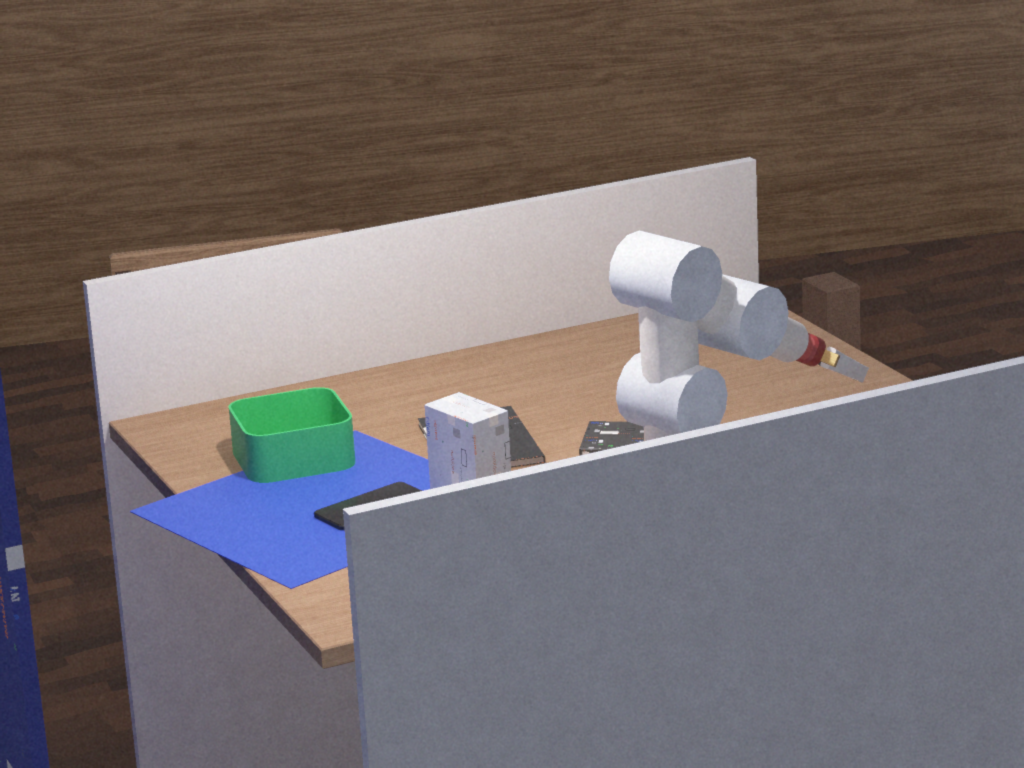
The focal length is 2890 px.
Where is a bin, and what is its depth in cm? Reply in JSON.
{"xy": [292, 435], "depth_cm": 403.6}
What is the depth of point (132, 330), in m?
4.278
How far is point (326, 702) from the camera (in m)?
4.616
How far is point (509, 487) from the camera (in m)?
3.391
